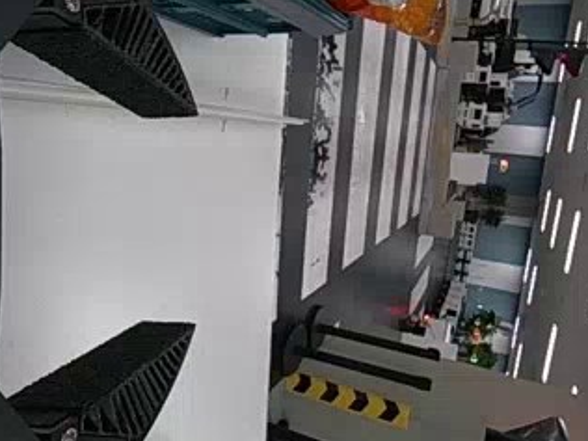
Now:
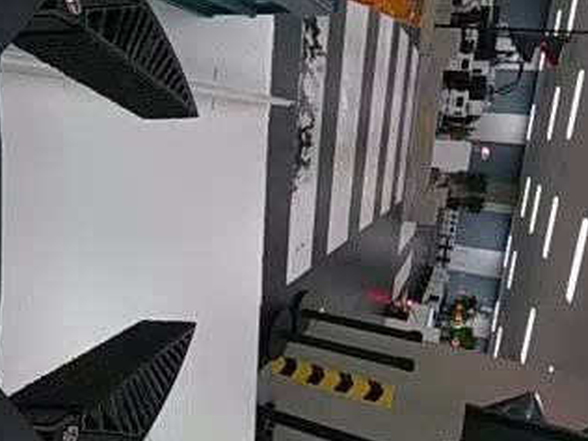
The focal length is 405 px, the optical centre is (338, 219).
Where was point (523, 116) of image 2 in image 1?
[543, 128]
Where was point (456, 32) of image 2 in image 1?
[474, 45]
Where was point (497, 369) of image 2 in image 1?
[518, 390]
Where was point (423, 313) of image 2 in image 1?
[440, 328]
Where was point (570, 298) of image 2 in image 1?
out of view
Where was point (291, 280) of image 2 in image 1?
[306, 294]
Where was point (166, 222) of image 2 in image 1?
[173, 248]
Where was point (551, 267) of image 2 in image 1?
[573, 282]
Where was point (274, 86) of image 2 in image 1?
[288, 106]
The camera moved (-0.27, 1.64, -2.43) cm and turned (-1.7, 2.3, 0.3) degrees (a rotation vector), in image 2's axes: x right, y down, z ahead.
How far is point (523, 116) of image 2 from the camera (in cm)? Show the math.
Same point in image 1: (543, 128)
Lens distortion: small
Without the rotation = (543, 128) rotated by (1.7, -2.3, -0.3) degrees = (524, 116)
Parallax in x = 524 − 523 = 1 px, too small to triangulate
Depth by eye ≈ 1335.3 cm
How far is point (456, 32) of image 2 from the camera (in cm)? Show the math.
Same point in image 1: (474, 45)
Lens distortion: small
Without the rotation = (474, 45) rotated by (1.7, -2.3, -0.3) degrees = (457, 32)
Parallax in x = 457 − 456 = 1 px, too small to triangulate
Depth by eye ≈ 610.8 cm
